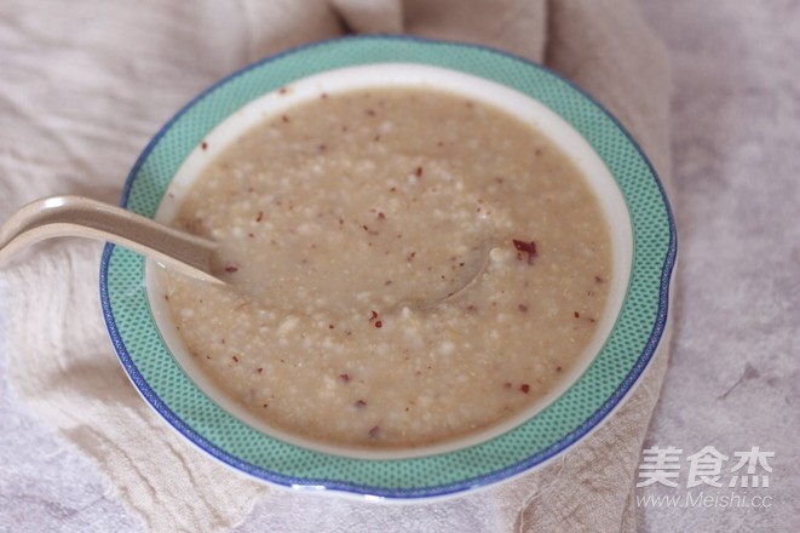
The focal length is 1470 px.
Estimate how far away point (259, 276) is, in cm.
52.2
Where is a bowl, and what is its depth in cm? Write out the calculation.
Pixel: (425, 463)
Edges: (105, 298), (672, 245)
Size in the image = sqrt((672 - 105)**2 + (298 - 245)**2) = 569 px
Physical size ~ 19.7 cm
Depth = focal length * physical size / size in the image = 1470 * 19.7 / 569 = 50.9 cm
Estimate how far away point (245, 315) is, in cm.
51.0
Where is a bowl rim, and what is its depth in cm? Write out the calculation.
Pixel: (357, 486)
Edges: (105, 307), (667, 297)
Size in the image = sqrt((667 - 105)**2 + (307 - 297)**2) = 562 px
Physical size ~ 18.3 cm
Depth = focal length * physical size / size in the image = 1470 * 18.3 / 562 = 47.9 cm
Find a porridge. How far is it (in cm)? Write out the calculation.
Pixel: (392, 267)
Edges: (167, 285), (606, 252)
Size in the image = sqrt((606 - 167)**2 + (285 - 252)**2) = 440 px
Physical size ~ 15.5 cm
Depth = focal length * physical size / size in the image = 1470 * 15.5 / 440 = 51.8 cm
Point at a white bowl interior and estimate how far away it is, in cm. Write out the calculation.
Pixel: (432, 81)
Edges: (149, 263), (625, 205)
Size in the image = sqrt((625 - 149)**2 + (263 - 205)**2) = 480 px
Physical size ~ 18.3 cm
Depth = focal length * physical size / size in the image = 1470 * 18.3 / 480 = 56.0 cm
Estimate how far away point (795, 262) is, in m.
0.580
